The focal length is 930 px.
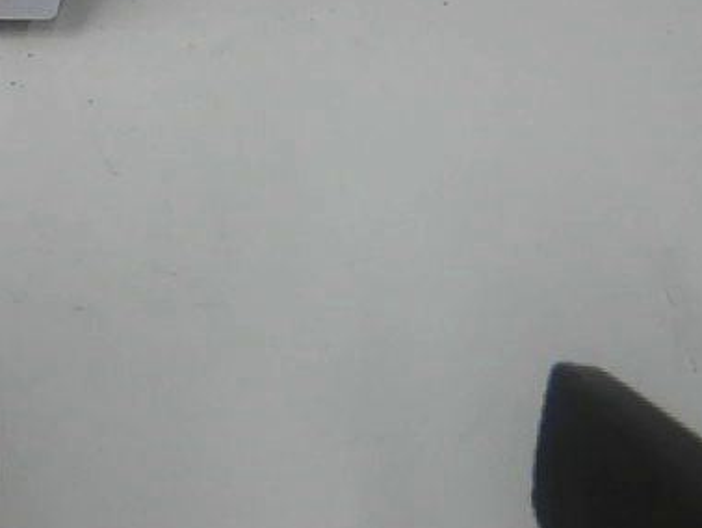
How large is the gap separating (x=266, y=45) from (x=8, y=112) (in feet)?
0.485

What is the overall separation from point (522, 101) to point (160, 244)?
0.688ft

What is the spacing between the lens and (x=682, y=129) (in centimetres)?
49.6

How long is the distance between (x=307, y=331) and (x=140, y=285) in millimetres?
80

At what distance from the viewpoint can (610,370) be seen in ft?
1.340

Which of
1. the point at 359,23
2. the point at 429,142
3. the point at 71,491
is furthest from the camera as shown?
the point at 359,23

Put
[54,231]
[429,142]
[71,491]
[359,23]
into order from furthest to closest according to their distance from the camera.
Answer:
1. [359,23]
2. [429,142]
3. [54,231]
4. [71,491]

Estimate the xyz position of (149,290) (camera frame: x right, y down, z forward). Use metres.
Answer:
(-0.091, 0.012, 0.417)

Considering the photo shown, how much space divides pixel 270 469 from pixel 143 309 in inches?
3.69

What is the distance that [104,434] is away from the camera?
0.376 metres

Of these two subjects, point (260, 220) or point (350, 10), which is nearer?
point (260, 220)

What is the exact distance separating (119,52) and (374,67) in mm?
144

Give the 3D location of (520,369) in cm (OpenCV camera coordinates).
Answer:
(7.1, 4.4, 40.5)

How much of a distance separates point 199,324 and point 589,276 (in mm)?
178

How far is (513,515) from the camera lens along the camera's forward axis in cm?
36.8

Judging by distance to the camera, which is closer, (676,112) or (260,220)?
(260,220)

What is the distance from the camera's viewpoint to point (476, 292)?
1.402 ft

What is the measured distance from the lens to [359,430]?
38.4 centimetres

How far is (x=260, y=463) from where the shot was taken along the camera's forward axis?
0.373m

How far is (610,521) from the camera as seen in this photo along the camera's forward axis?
0.347ft

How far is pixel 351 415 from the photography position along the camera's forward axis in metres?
0.387

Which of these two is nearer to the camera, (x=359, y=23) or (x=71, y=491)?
(x=71, y=491)

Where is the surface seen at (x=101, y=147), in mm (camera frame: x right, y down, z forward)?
(-129, -60, 467)
